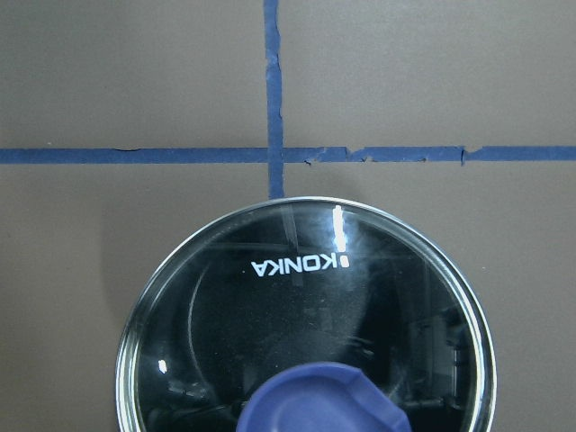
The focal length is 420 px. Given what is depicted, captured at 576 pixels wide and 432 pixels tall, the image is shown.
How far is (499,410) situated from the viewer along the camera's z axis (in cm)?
29.3

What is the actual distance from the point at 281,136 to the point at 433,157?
0.103 metres

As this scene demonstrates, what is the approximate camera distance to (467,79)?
0.280m

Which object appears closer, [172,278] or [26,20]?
[172,278]

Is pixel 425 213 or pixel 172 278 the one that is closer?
pixel 172 278

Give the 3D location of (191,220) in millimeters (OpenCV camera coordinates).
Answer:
(-64, 2, 278)

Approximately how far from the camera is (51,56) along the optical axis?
0.884ft

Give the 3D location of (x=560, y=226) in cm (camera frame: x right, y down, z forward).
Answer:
(18.8, 0.5, 28.8)

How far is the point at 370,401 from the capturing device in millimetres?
159

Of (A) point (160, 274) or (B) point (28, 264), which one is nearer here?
(A) point (160, 274)

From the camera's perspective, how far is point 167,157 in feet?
0.903

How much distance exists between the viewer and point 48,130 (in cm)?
27.2

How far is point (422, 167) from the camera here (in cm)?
28.2

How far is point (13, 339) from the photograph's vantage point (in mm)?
277

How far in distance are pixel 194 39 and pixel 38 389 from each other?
25.5 cm

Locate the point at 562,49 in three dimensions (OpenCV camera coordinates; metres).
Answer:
(0.185, -0.114, 0.282)

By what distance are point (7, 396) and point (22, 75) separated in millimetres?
213

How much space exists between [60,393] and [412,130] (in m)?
0.295

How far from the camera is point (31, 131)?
0.271 meters

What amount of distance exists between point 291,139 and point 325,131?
23mm

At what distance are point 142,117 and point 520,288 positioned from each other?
0.281m
